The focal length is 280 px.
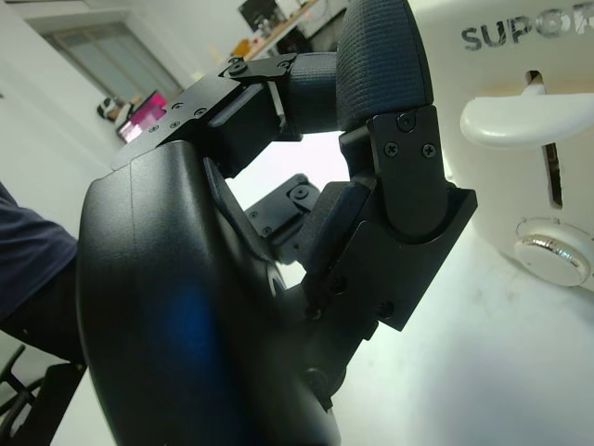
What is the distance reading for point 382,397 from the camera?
166 millimetres

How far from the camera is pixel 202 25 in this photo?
2744 mm

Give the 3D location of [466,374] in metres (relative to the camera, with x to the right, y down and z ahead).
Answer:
(0.095, 0.086, 0.148)

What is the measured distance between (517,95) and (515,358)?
0.130m

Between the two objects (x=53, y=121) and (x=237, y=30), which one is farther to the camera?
(x=237, y=30)

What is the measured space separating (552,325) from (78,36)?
341.7 centimetres

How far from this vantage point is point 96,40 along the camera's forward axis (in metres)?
2.505

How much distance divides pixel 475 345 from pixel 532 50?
0.482ft

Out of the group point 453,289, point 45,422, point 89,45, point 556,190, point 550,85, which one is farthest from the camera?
point 89,45

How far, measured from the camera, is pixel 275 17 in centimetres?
216.9

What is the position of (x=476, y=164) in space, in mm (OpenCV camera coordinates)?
(89, -24, 132)

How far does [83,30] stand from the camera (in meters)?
2.444

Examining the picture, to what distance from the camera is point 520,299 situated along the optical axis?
15.4 centimetres

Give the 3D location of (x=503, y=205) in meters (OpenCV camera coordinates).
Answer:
(0.106, -0.005, 0.136)

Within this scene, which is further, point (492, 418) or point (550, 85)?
point (492, 418)

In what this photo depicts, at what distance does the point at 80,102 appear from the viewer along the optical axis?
207.2cm

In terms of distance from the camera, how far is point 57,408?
2.774 feet

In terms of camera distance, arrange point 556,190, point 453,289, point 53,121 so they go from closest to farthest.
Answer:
point 556,190 < point 453,289 < point 53,121

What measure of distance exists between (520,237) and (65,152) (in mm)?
2404

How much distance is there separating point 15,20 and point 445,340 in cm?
310.3

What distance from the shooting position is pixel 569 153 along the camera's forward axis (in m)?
0.093

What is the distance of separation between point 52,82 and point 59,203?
973 mm

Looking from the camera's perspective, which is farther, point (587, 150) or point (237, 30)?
point (237, 30)
